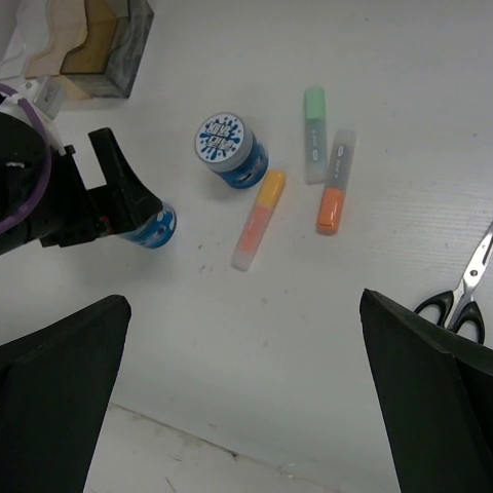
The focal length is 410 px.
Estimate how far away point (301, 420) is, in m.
0.403
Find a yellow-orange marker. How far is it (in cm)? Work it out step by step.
Pixel: (268, 197)
Opposite edges: (238, 269), (279, 170)
Apparent span = sqrt((279 - 238)^2 + (269 - 170)^2) = 107 px
True span: about 12.2 cm
Depth = focal length * true span / apparent span = 410 * 12.2 / 107 = 46.7 cm
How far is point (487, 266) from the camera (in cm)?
37.8
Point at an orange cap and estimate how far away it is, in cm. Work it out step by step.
Pixel: (330, 215)
Opposite edges: (326, 234), (335, 188)
Apparent span = sqrt((335 - 326)^2 + (234 - 188)^2) = 47 px
True span: about 5.1 cm
Depth = focal length * true span / apparent span = 410 * 5.1 / 47 = 44.5 cm
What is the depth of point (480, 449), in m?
0.069
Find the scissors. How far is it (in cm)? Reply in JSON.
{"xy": [457, 307], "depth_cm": 37.5}
